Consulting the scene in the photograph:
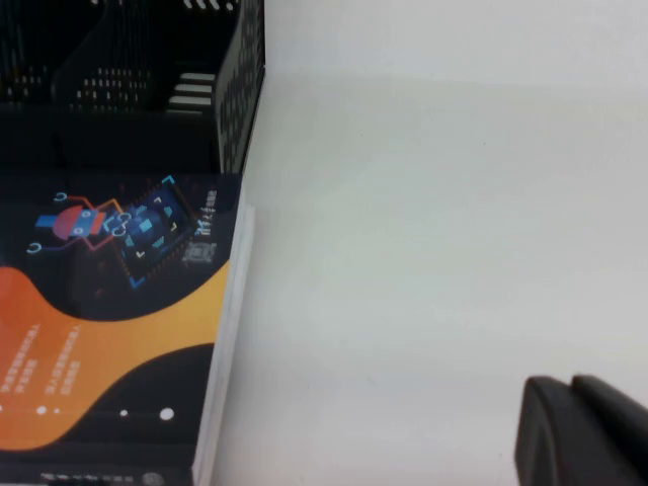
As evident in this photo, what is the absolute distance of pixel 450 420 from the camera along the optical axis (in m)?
0.30

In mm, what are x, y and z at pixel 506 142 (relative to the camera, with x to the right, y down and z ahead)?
(150, -93, 504)

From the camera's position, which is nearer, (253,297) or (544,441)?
(544,441)

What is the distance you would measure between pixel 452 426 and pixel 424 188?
7.86 inches

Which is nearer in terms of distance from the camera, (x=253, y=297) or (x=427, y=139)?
(x=253, y=297)

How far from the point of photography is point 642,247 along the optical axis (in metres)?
0.41

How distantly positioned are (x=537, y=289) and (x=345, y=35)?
0.32 metres

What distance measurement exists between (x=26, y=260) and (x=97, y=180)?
6.9cm

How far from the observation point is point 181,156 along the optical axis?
0.34m

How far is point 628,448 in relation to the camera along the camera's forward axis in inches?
3.59

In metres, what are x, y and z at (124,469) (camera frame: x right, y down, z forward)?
(-0.069, 0.074, 0.215)

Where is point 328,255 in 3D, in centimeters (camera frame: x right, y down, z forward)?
(0.4, 0.0, 38.3)

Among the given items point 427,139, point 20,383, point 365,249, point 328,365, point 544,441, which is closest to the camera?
point 544,441

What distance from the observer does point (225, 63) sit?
350 millimetres

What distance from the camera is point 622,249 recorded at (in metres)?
0.41

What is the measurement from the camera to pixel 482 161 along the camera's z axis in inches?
18.85

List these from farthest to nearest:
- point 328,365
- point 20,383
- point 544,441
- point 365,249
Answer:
point 365,249, point 328,365, point 20,383, point 544,441

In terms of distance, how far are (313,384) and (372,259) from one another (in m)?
0.10

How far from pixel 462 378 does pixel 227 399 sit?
120mm

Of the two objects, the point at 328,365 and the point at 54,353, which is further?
the point at 328,365

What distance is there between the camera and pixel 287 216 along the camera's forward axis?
41.0 cm

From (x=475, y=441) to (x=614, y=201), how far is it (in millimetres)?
245

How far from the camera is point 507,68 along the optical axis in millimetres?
580
